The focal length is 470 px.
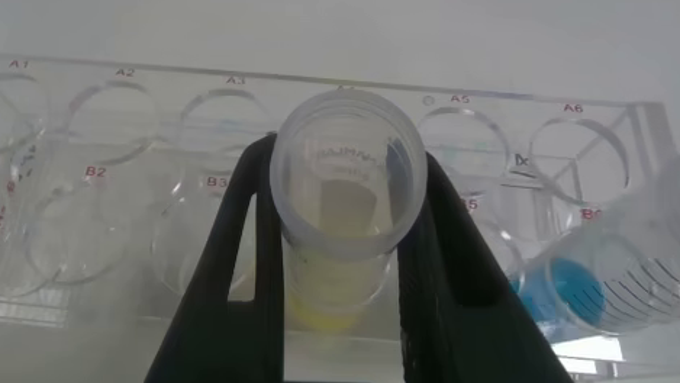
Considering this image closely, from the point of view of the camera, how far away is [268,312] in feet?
0.27

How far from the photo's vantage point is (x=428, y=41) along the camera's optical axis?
0.849ft

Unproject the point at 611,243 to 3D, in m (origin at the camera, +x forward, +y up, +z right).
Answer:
(0.111, -0.011, 0.060)

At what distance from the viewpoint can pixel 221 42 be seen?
0.25 metres

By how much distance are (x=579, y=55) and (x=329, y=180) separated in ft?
0.69

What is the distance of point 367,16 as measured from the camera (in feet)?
0.86

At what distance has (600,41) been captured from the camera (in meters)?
0.27

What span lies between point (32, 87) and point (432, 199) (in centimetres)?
19.8

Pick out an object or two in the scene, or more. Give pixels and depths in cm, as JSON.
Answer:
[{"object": "blue-tipped tube", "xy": [676, 258], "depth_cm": 9.6}]

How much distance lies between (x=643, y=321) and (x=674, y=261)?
0.096 ft

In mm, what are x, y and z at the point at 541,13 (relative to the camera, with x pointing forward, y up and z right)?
(272, 100, 113)

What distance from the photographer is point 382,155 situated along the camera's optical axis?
0.11 meters

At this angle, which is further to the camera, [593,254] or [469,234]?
[593,254]

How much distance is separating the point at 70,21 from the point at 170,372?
0.26m

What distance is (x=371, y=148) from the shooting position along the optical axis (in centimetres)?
10.9

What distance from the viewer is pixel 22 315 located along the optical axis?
18.5cm

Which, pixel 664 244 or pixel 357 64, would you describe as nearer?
pixel 664 244

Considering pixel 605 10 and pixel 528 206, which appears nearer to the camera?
pixel 528 206
